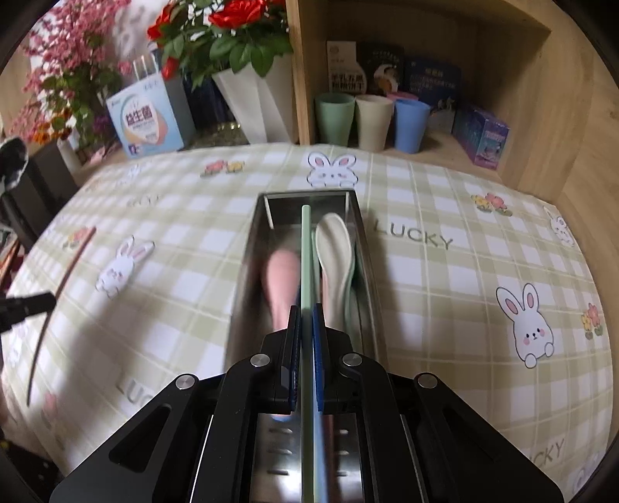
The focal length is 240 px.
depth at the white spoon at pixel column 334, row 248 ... 191 millimetres
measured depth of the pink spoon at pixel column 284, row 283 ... 185 millimetres
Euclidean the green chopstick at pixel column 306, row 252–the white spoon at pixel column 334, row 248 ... 38 millimetres
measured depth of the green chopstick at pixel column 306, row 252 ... 161 millimetres
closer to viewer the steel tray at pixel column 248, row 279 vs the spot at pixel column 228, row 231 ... the steel tray at pixel column 248, row 279
